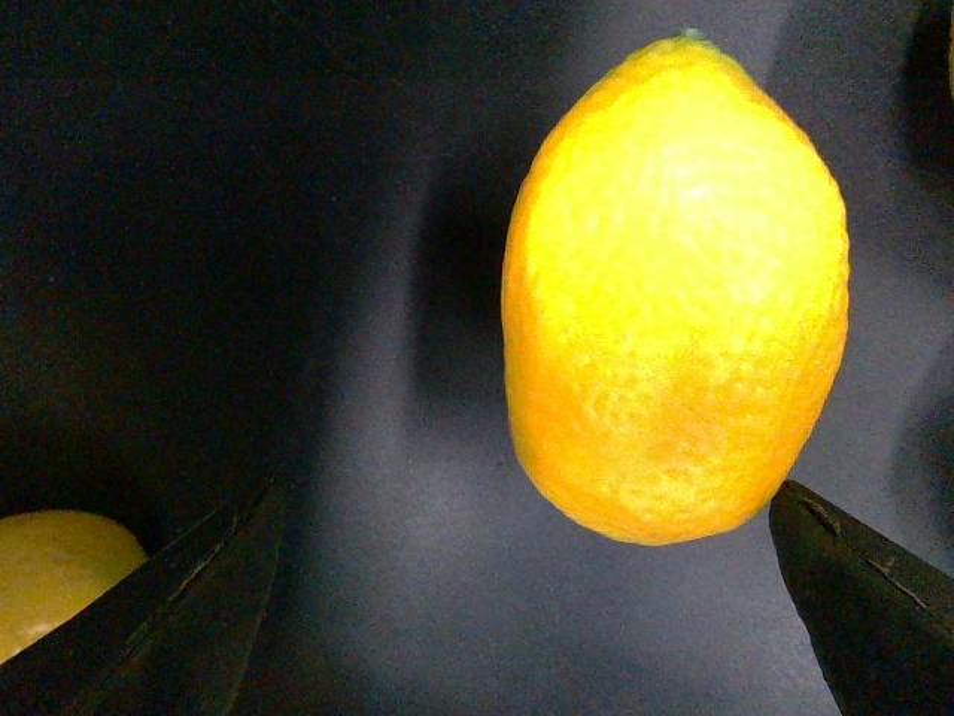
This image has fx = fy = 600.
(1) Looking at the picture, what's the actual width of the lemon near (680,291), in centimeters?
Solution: Looks like 5.0 cm.
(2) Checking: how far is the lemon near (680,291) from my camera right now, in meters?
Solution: About 0.080 m.
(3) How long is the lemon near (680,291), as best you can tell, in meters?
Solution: I'd say 0.077 m.
